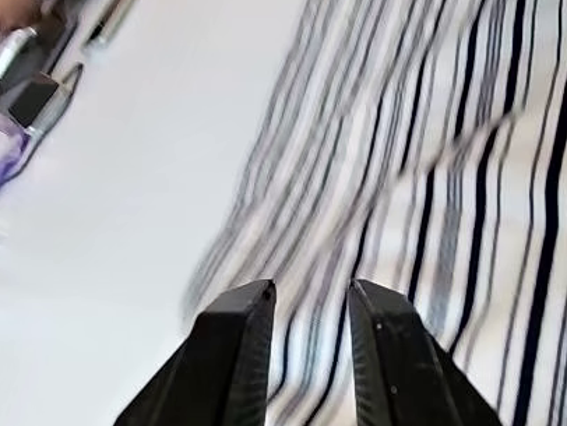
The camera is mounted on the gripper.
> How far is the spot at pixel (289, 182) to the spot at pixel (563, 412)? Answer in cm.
18.5
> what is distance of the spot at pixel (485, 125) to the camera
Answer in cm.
18.8
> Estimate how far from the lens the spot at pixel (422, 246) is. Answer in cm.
17.3
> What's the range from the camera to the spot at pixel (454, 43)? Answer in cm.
23.1
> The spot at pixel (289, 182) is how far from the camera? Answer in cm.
26.1
